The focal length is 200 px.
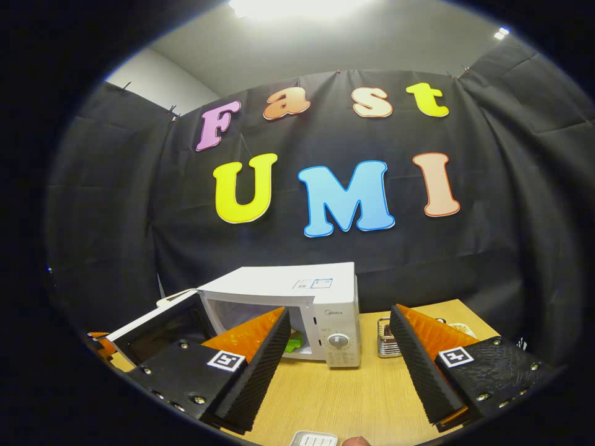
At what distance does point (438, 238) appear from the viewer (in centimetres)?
60.6

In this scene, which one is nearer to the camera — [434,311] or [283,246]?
[434,311]

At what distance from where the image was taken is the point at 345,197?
0.72m

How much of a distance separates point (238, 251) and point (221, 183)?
1.179 feet

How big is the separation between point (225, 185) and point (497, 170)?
1.23m

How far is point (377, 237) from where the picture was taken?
2.233 feet

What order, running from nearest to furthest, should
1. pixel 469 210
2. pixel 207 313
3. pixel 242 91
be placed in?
pixel 207 313
pixel 469 210
pixel 242 91

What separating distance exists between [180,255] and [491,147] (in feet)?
5.31

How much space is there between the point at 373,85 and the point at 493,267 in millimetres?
1136

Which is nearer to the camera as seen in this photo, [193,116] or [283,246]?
[283,246]

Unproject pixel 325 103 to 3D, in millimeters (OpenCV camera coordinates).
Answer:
(99, -645, 776)

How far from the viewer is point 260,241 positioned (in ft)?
2.63

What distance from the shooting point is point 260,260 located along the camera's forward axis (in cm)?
79.8

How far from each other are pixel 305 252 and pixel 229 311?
1.248ft

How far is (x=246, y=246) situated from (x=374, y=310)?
23.34 inches

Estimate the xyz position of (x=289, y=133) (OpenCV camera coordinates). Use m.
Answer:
(-0.055, -0.449, 0.805)

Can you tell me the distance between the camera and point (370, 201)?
2.281ft

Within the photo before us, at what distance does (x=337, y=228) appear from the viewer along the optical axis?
72.5 cm

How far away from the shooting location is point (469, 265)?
54.5 cm

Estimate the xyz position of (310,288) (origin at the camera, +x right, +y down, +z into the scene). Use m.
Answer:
(0.025, 0.160, 0.408)

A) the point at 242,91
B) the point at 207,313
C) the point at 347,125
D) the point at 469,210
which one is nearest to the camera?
the point at 207,313

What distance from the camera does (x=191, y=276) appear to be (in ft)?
2.87
